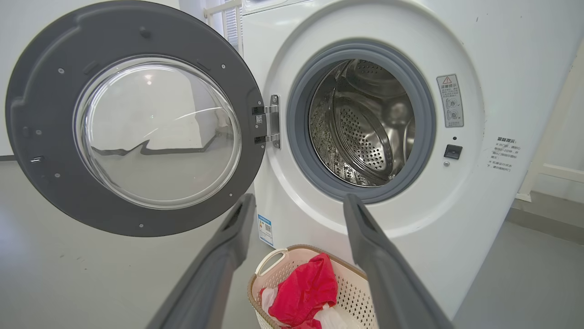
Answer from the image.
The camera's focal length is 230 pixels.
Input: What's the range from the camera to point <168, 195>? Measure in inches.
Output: Its depth is about 18.1 in.
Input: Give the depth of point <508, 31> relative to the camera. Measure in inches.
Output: Roughly 10.3 in.
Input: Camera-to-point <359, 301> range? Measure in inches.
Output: Roughly 20.4 in from the viewpoint.
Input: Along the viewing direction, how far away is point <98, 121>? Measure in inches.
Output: Approximately 14.2 in.
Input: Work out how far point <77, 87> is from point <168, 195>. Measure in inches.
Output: It comes to 9.3 in.
